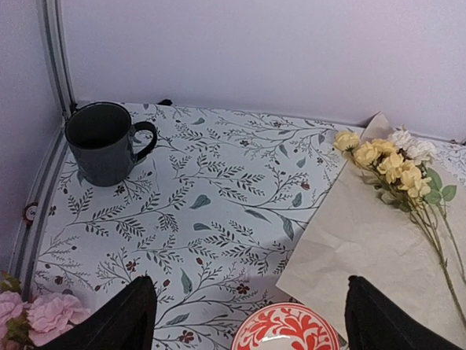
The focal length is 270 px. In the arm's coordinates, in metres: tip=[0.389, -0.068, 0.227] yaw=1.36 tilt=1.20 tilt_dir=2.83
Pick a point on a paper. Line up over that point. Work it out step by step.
Paper: at (355, 236)
Going straight down, the gripper lands at: (202, 335)
Gap right in the image ≈ 0.221 m
Gap up in the image ≈ 0.146 m
Image right, in the arm's axes = (cos(yaw), sin(yaw)) = (cos(1.36), sin(1.36)) = (0.209, 0.978)
Image up, in the arm's axes = (-sin(yaw), cos(yaw)) = (-0.978, 0.209)
Move = gap right · image right + gap up · image up = 0.221 · (0.209, 0.978) + 0.146 · (-0.978, 0.209) = (-0.097, 0.247) m
Target = tip + move = (0.389, -0.068) + (-0.097, 0.247) = (0.292, 0.179) m
Distance to move = √((-0.097)² + 0.247²) = 0.265 m
Lined up to begin with (within 0.02 m)? 0.265 ≥ 0.02, so no
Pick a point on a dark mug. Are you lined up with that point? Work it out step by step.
Dark mug: at (100, 131)
Going straight down, the gripper lands at: (202, 335)
Gap right in the image ≈ -0.179 m
Gap up in the image ≈ 0.233 m
Image right, in the arm's axes = (cos(yaw), sin(yaw)) = (cos(1.36), sin(1.36)) = (0.209, 0.978)
Image up, in the arm's axes = (-sin(yaw), cos(yaw)) = (-0.978, 0.209)
Move = gap right · image right + gap up · image up = -0.179 · (0.209, 0.978) + 0.233 · (-0.978, 0.209) = (-0.265, -0.126) m
Target = tip + move = (0.389, -0.068) + (-0.265, -0.126) = (0.124, -0.194) m
Distance to move = √((-0.265)² + (-0.126)²) = 0.293 m
Lined up (within 0.02 m)? 0.293 ≥ 0.02, so no
